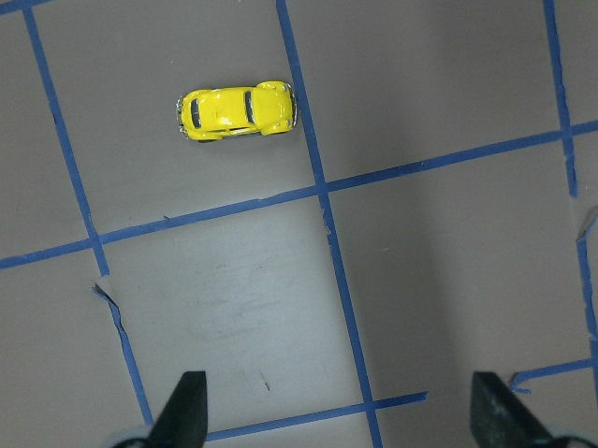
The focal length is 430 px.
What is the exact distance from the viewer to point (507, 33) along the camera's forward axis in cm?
40.3

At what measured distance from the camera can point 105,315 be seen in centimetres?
46.5

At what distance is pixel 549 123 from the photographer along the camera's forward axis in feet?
1.36

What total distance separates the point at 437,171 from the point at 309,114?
13.8 centimetres

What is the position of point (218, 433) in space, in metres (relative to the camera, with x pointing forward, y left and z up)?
(0.480, 0.089, -0.232)

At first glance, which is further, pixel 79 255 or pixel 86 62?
pixel 79 255

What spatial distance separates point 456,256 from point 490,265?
0.04 m

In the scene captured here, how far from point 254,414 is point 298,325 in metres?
0.11

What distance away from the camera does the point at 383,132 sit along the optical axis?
0.42m

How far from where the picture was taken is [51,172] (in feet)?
1.46

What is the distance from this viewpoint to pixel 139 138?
0.43 metres

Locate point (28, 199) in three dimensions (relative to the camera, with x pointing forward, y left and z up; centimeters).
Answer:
(44.9, 27.9, 2.5)

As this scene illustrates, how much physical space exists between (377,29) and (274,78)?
0.352 feet

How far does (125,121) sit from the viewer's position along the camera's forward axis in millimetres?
433

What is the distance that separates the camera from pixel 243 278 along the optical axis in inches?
17.79

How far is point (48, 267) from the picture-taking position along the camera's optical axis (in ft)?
1.51

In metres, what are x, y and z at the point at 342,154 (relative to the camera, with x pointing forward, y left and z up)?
(0.428, -0.043, 0.069)

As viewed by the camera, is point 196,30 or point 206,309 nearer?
point 196,30

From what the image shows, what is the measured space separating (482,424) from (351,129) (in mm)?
328

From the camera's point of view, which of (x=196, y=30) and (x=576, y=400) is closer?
(x=196, y=30)

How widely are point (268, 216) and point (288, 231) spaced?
0.03 m
